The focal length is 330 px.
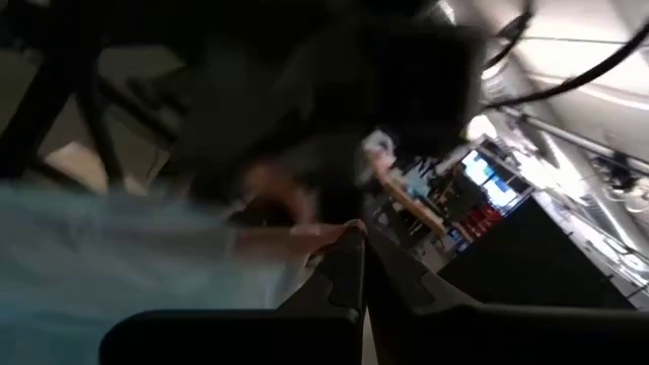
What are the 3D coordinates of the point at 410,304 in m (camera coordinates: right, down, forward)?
(0.015, 0.021, 0.058)

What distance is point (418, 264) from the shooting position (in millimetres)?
76

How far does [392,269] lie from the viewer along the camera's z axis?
0.07 m

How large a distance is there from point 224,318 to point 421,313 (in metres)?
0.03

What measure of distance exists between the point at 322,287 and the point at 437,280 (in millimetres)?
24

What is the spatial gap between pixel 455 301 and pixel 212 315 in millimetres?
41

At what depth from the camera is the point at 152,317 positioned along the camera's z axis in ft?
0.12

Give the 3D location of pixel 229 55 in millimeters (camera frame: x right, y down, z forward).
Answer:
(-42, -56, 141)

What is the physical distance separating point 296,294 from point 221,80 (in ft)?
0.37

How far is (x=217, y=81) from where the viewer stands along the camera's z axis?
0.14 m

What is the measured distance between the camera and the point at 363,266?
7.9 centimetres

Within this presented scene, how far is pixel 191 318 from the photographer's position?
36 mm

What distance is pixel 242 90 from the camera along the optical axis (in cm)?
14.5

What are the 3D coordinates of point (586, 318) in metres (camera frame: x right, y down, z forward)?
(0.027, 0.014, 0.034)

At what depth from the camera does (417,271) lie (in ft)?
0.23

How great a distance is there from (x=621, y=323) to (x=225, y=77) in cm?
14.6

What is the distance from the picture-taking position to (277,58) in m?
0.14
